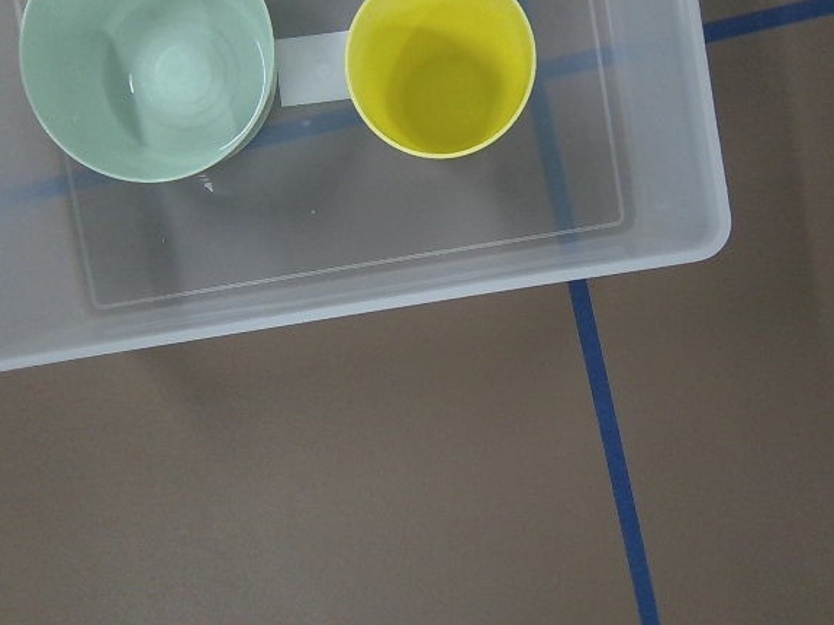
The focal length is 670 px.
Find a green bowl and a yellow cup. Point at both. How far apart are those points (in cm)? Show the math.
Green bowl: pixel (145, 54), depth ≈ 35.2 cm
Yellow cup: pixel (441, 60), depth ≈ 34.5 cm
Offset across the image ≈ 15.5 cm
Depth offset = 35.2 − 34.5 = 0.7 cm
Straight-line distance = √(offset across the image² + depth offset²) = √(15.5² + 0.7²) = 15.5 cm
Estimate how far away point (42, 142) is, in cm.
35.2
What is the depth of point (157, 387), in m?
0.365
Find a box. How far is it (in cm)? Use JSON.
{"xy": [679, 239], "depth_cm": 28.2}
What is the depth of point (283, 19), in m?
0.352
